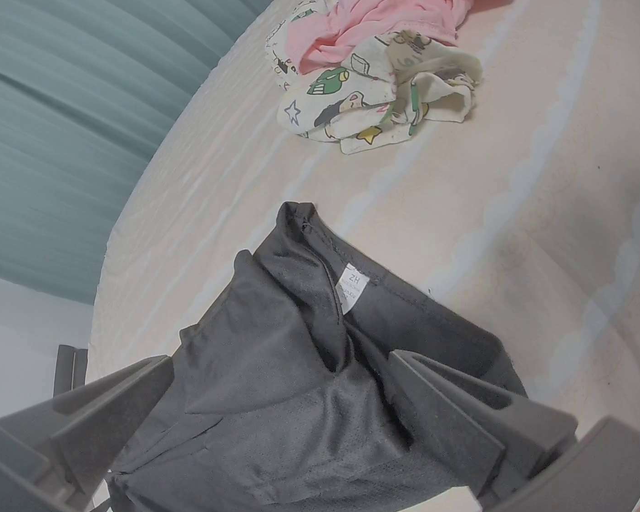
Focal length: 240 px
> How much more remote from the camera is the spot at (x=69, y=171) than the spot at (x=180, y=372)?
683 millimeters
> How much more remote from the camera is the spot at (x=182, y=78) than the spot at (x=99, y=304)?
261 millimeters
> How much more remote from the camera is the spot at (x=123, y=51) than the spot at (x=191, y=394)?
481 millimeters
> Along the viewing direction, how far away is the spot at (x=384, y=344)?
134 millimeters
> Estimate the real-world distance between the spot at (x=180, y=372) and the spot at (x=69, y=171).
1693 millimeters
> how far is the spot at (x=384, y=344) from the spot at (x=191, y=394) in real life
202 millimeters
